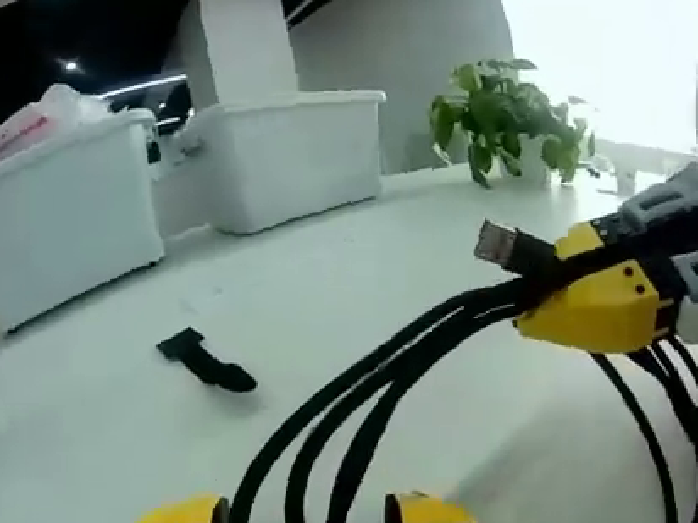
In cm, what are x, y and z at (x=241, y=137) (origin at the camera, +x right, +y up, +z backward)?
(-17.3, 21.4, -55.9)

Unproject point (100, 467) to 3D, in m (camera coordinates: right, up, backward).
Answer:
(-0.136, -0.109, -0.136)

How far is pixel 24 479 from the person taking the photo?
11.9cm

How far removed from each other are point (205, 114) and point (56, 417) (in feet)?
1.66

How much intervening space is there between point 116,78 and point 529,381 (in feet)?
17.33

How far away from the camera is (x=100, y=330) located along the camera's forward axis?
0.33 m

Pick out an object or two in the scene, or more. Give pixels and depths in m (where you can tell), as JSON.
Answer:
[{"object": "black cable", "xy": [331, 471]}, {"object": "Velcro strap", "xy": [205, 361], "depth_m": 0.230}, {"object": "flat metal plug", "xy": [498, 242], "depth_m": 0.102}, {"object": "desktop", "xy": [95, 422], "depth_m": 0.176}, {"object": "green leafy plant", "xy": [510, 115], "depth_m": 0.698}]

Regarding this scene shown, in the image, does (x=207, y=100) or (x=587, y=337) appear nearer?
(x=587, y=337)

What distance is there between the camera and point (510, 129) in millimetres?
716

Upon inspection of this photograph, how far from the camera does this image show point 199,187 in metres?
0.71

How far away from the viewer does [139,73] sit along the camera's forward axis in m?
3.81

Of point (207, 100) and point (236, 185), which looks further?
point (207, 100)

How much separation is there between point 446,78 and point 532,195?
2.40 metres

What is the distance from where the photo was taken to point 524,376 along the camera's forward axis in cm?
16.9

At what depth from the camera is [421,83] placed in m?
2.79

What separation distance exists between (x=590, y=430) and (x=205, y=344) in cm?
26.5

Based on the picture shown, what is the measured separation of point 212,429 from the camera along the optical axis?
0.541ft

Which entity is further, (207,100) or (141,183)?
(207,100)
